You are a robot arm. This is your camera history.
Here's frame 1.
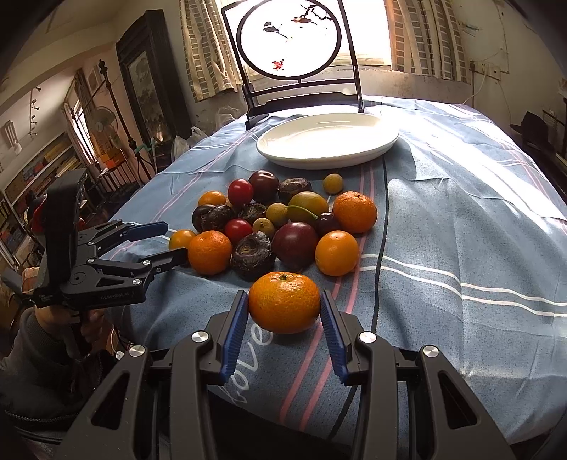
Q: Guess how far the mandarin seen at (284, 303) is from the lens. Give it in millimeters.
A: about 110 mm
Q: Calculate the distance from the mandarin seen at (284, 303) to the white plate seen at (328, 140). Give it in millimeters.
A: about 355 mm
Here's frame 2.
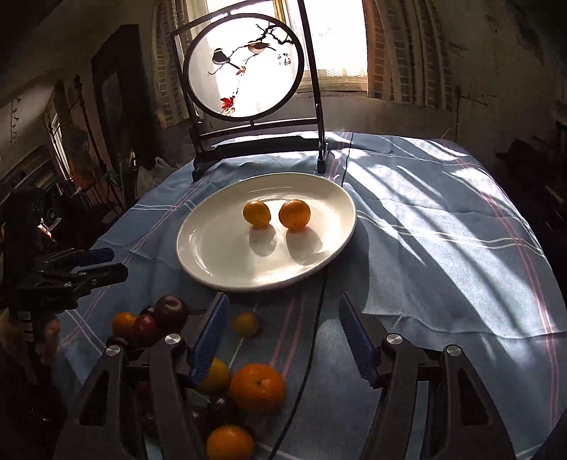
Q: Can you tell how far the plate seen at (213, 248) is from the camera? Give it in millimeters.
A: about 303 mm
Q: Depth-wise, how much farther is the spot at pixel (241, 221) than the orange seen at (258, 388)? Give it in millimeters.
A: about 209 mm
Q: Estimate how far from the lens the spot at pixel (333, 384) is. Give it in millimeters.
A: about 147 mm
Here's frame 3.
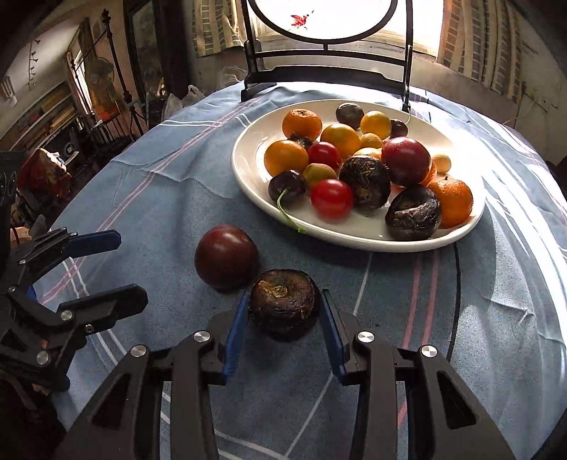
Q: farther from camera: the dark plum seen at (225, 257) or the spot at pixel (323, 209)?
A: the spot at pixel (323, 209)
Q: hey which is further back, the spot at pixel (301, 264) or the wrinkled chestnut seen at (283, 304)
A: the spot at pixel (301, 264)
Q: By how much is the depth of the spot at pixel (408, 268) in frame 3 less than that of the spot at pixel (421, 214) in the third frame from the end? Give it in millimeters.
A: 53 mm
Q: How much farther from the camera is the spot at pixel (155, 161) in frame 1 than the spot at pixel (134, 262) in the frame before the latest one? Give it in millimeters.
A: 1315 mm
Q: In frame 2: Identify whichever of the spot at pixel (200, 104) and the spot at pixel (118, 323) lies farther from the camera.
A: the spot at pixel (200, 104)
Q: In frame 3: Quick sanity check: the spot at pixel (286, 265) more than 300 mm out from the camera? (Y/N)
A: N
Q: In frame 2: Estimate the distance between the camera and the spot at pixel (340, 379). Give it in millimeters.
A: about 149 mm
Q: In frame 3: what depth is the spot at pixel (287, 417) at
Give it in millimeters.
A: about 90 mm
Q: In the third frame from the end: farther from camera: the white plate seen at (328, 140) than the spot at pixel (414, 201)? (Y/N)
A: Y
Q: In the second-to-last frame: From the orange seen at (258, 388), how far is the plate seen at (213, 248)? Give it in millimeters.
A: about 214 mm
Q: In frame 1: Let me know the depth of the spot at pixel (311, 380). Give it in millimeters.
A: about 112 mm
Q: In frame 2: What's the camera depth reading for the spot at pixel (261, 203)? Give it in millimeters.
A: about 313 mm
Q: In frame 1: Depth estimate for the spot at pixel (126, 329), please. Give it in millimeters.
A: about 171 mm
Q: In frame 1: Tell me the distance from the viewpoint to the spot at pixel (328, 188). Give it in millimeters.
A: about 257 mm
